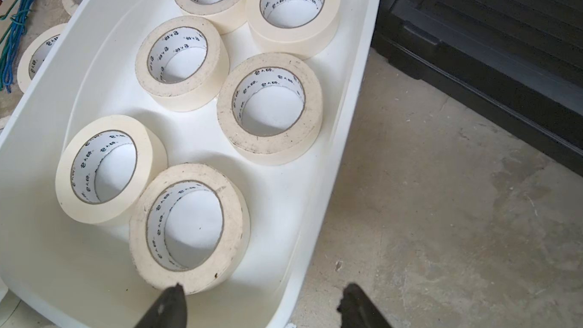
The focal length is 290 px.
Input: If this photo were cut into a left photo and a right photo, which one, right or left, would the white smooth plastic tub seen at x=62, y=262 mostly fit into?
Output: Left.
Input: Suppose the image is cut in two down the middle and only the left piece is saved. Is the top cream-beige masking tape roll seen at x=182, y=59 in the saved piece?
Output: Yes.
Input: Which side edge of the image is the top cream-beige masking tape roll close to, left or right?
Output: Left.
